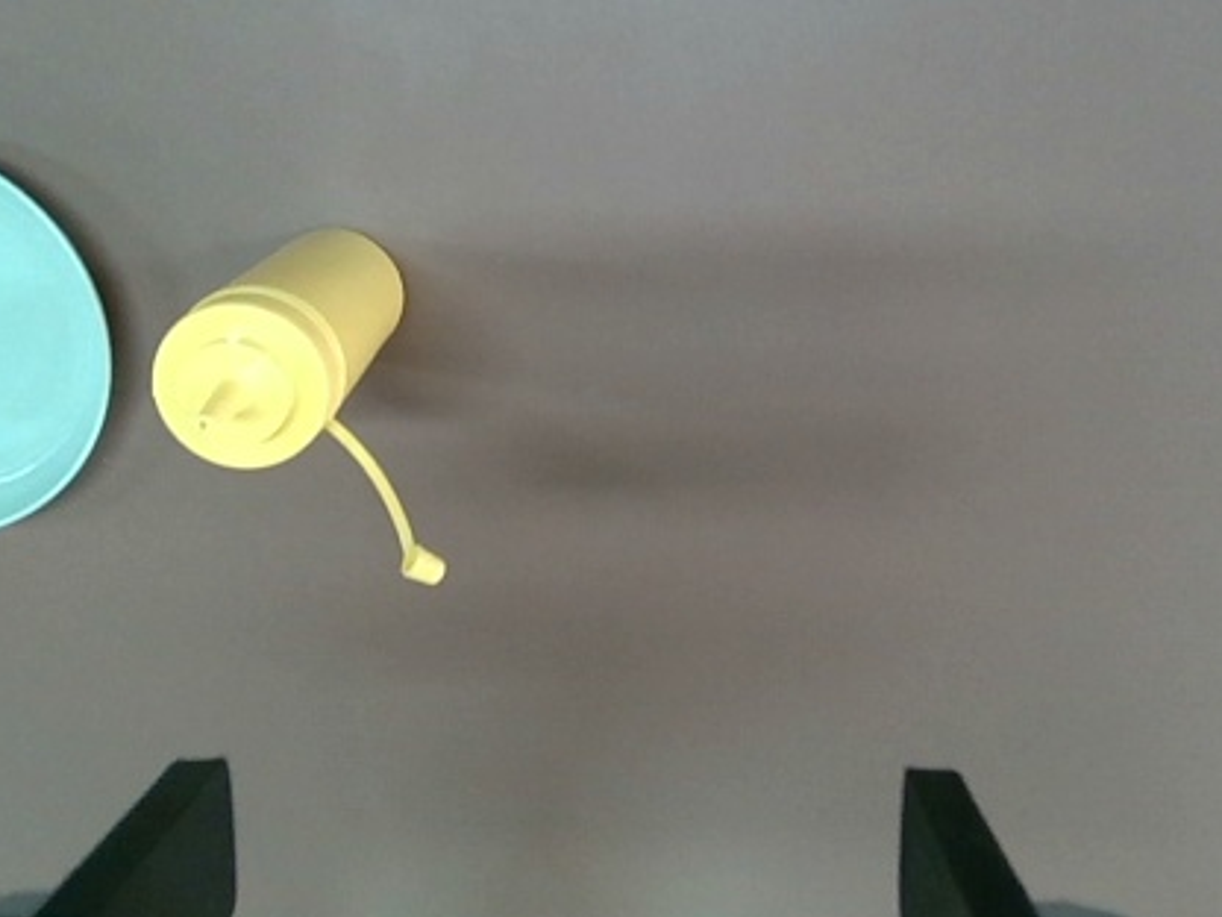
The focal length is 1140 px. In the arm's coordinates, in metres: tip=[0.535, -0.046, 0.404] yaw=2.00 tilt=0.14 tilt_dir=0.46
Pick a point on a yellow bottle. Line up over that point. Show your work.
Yellow bottle: pixel (257, 371)
Where the gripper would land: (619, 292)
Offset right in the picture ≈ -0.121 m
Offset up in the picture ≈ 0.005 m, after correcting for the viewing angle (in raw pixels, the point is below the landing spot)
Picture right, in the arm's axes = (cos(yaw), sin(yaw)) = (cos(2.00), sin(2.00)) = (-0.416, 0.909)
Picture up, in the arm's axes = (-sin(yaw), cos(yaw)) = (-0.909, -0.416)
Move = offset right × picture right + offset up × picture up = -0.121 × (-0.416, 0.909) + 0.005 × (-0.909, -0.416) = (0.046, -0.112) m
Target = tip + move = (0.535, -0.046) + (0.046, -0.112) = (0.581, -0.158) m
Length of the move = √(0.046² + (-0.112)²) = 0.121 m
Already lined up (within 0.02 m)? 0.121 ≥ 0.02, so no
